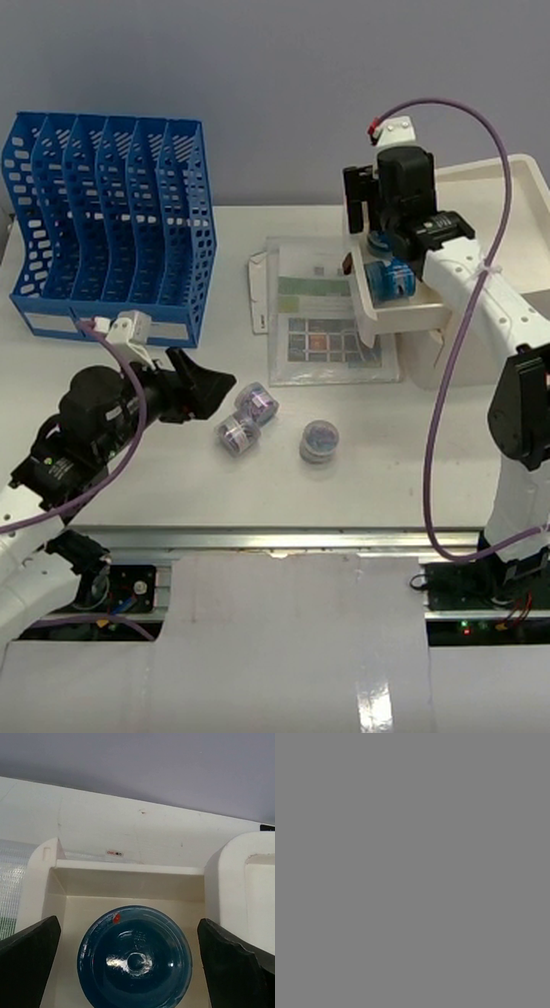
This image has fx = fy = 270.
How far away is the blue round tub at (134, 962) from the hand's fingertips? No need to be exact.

2 centimetres

